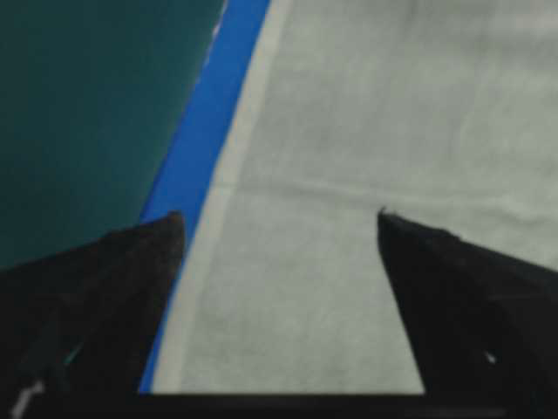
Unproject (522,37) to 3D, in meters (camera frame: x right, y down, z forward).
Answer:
(0.169, -0.112, 0.369)

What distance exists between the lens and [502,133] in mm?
343

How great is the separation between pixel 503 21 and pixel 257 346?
27.3cm

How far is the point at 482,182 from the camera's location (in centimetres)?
33.4

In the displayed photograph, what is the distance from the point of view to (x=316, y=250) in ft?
1.130

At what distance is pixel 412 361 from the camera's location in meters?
0.302

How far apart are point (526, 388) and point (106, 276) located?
0.078 meters

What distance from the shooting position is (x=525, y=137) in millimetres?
338

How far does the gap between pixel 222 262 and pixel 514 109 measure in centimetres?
20.9

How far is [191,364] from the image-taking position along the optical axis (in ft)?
1.103

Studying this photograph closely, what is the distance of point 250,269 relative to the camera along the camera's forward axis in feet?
1.153

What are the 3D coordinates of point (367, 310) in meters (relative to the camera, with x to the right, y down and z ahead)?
(0.057, 0.060, 0.320)

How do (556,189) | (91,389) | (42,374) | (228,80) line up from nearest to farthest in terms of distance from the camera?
(42,374)
(91,389)
(556,189)
(228,80)

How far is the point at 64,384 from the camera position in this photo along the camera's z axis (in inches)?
3.78

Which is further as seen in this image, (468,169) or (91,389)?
(468,169)

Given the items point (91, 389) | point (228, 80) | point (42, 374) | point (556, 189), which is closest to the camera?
point (42, 374)

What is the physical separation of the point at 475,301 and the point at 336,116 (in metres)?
0.297

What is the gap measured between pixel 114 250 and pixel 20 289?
27 mm

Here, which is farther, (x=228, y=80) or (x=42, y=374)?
(x=228, y=80)

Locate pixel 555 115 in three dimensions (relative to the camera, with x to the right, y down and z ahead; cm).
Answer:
(17.5, -5.5, 33.7)

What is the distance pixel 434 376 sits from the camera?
0.123m

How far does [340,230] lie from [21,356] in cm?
27.0

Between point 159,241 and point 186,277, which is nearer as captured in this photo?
point 159,241
